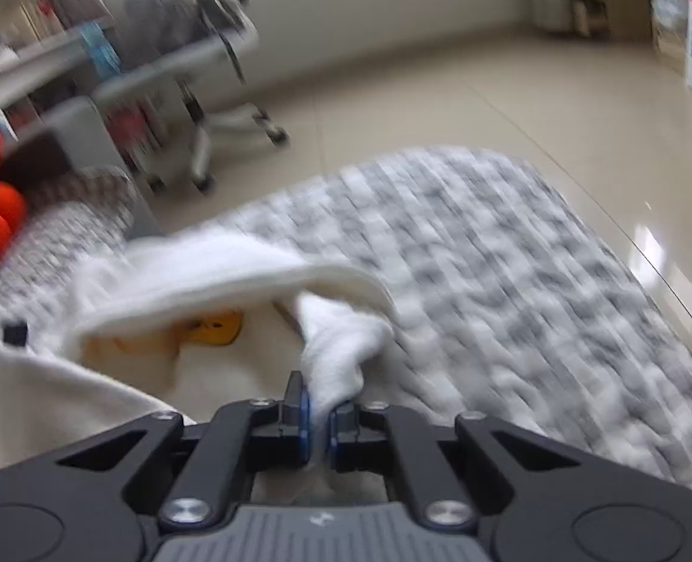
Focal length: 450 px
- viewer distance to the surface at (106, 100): 1.27 m
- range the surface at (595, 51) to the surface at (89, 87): 2.26 m
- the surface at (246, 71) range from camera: 2.00 m
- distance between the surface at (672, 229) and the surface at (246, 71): 1.94 m
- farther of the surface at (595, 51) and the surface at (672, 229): the surface at (595, 51)
